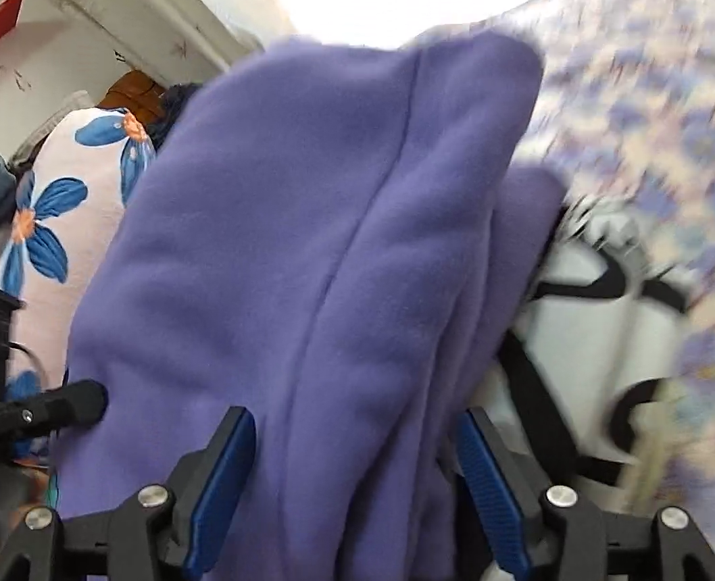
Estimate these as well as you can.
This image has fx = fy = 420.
> Estimate depth: the spot at pixel (139, 351).
14.6 cm
> Can you estimate how far the spot at pixel (95, 440) is from the spot at pixel (139, 351)?
4.7 cm
> Based on this photo, what's the distance between the spot at pixel (662, 269) and the spot at pixel (526, 421)?
19.1 cm
> Next: the spot at pixel (344, 429) or the spot at pixel (95, 440), which is closer to the camera?
The spot at pixel (344, 429)
